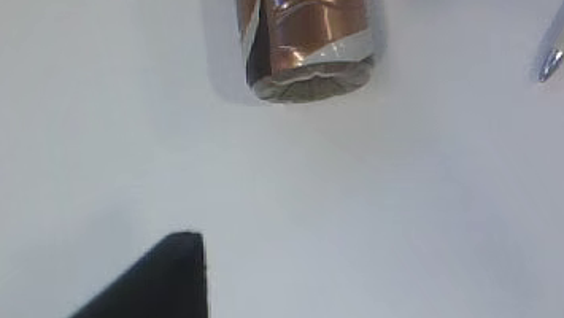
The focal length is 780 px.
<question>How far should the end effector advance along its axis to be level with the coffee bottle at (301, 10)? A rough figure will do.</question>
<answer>22 centimeters</answer>
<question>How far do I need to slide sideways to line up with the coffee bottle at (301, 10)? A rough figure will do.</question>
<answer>4 centimeters left</answer>
